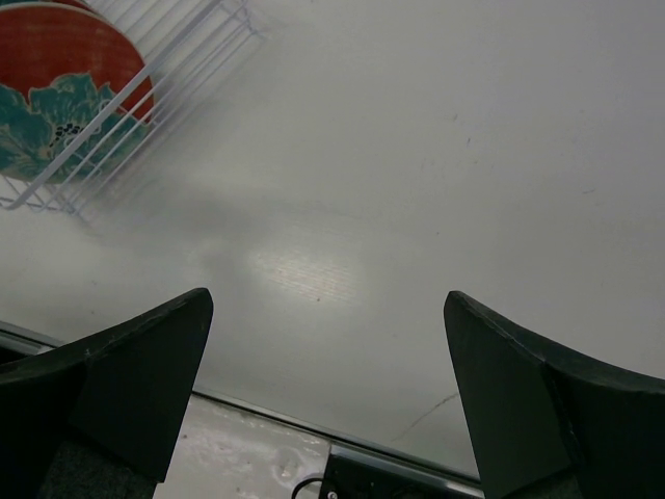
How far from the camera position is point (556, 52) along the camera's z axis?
50.5 centimetres

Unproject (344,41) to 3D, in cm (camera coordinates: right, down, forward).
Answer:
(0.4, -28.2, 55.6)

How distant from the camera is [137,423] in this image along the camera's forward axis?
9.8cm

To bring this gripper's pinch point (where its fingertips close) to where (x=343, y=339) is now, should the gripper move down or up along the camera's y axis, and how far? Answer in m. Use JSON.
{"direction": "down", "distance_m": 0.088}

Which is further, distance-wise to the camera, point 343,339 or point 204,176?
point 204,176

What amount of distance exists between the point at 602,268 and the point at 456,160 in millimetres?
202

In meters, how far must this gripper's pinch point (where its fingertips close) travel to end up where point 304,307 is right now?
0.345

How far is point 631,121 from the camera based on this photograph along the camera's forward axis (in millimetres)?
472

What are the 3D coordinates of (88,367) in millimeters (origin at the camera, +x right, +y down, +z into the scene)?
(-50, 24, 80)

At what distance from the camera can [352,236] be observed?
49.7 cm

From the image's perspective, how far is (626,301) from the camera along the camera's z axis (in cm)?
43.2

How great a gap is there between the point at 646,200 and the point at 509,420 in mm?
478

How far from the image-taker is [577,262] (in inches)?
17.66

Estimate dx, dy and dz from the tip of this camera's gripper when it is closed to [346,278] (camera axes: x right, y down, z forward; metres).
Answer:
(0.011, 0.018, 0.338)

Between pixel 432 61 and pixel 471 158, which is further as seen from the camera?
pixel 432 61

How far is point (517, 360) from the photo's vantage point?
3.43 inches

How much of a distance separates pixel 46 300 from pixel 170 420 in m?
0.556

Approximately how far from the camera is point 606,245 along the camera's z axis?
17.62 inches

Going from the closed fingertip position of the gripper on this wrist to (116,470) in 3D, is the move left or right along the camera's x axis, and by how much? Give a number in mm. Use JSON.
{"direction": "left", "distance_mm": 44}

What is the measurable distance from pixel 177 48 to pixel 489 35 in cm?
44.2

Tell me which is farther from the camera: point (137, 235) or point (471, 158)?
point (137, 235)

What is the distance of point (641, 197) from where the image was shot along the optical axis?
452mm

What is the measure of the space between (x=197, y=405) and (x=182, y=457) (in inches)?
2.35

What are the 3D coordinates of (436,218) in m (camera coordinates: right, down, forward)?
(0.113, -0.033, 0.485)

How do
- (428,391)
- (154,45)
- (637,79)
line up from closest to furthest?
1. (428,391)
2. (637,79)
3. (154,45)

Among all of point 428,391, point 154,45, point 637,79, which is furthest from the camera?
point 154,45

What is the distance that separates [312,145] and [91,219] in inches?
12.77
